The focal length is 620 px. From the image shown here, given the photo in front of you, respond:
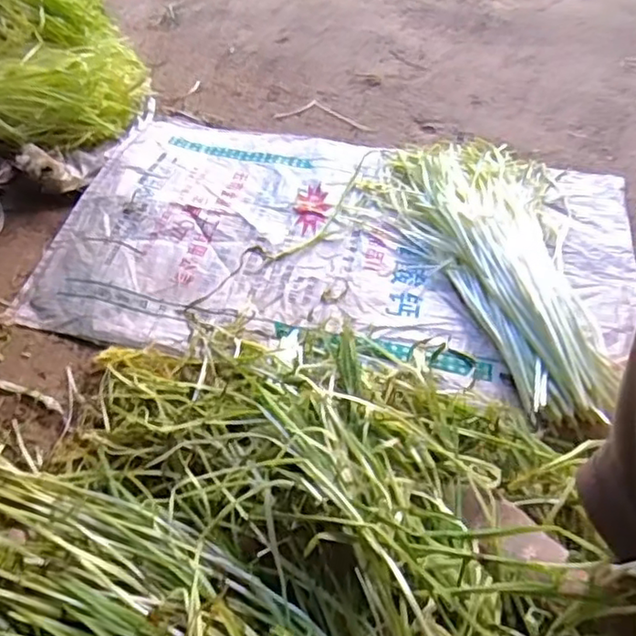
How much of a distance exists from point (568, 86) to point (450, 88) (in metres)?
0.25

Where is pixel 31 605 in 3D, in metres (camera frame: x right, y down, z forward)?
(-0.267, 0.264, 0.597)

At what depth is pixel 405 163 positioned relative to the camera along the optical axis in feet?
3.53

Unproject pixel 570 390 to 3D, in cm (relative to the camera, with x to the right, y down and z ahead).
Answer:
(29.6, 8.1, 76.1)

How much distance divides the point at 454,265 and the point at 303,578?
495mm

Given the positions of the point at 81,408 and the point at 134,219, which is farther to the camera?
the point at 134,219

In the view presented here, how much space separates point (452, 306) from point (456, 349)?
76mm

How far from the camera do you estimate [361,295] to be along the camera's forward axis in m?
0.89

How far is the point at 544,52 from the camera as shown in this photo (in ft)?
4.64

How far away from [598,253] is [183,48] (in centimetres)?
103.1

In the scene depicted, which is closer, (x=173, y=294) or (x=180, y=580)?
(x=180, y=580)

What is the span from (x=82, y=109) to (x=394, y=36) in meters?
0.79

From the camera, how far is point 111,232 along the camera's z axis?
36.74 inches

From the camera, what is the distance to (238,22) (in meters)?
1.49

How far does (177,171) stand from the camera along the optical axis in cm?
106.2

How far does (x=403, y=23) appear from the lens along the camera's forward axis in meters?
1.52

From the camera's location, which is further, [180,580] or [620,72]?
[620,72]

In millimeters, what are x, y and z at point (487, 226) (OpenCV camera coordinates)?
(242, -133, 892)

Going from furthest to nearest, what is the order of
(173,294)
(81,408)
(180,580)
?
(173,294)
(81,408)
(180,580)

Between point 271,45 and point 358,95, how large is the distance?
1.007 feet

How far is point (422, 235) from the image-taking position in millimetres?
964

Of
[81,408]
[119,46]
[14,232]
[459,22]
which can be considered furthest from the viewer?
[459,22]

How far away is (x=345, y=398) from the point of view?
654 mm
